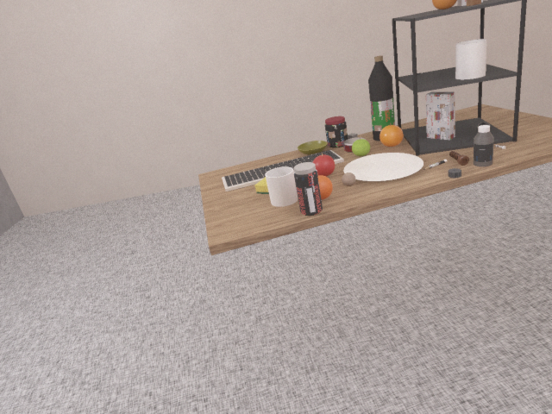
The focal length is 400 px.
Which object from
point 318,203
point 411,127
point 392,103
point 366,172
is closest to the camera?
point 318,203

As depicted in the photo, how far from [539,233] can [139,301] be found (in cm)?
225.0

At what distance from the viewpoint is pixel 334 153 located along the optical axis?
1.489m

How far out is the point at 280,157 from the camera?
1.609 m

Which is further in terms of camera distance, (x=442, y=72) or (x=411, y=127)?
(x=411, y=127)

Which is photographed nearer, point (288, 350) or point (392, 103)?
point (392, 103)

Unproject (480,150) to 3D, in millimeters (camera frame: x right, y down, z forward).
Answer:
(594, -164, 1149)

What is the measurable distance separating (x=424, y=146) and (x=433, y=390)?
0.871 metres

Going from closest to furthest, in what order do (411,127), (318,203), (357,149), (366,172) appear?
(318,203), (366,172), (357,149), (411,127)

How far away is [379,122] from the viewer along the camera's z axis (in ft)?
5.019

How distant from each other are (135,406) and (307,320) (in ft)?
2.653

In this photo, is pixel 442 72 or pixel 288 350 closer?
pixel 442 72

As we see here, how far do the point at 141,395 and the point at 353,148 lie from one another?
4.306 ft

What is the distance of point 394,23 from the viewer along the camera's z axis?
1450 millimetres

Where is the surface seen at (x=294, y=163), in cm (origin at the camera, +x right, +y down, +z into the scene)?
(6.8, -16.0, 145.6)

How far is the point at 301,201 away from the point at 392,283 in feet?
3.723

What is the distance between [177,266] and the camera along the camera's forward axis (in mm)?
2539

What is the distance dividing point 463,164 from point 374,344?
0.857m

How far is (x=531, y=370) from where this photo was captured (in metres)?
1.418

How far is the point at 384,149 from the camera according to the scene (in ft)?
4.800

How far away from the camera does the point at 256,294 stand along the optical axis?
2.121m

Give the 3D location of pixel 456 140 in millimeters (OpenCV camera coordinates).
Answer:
(633, -234, 1387)

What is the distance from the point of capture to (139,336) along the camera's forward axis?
6.509ft
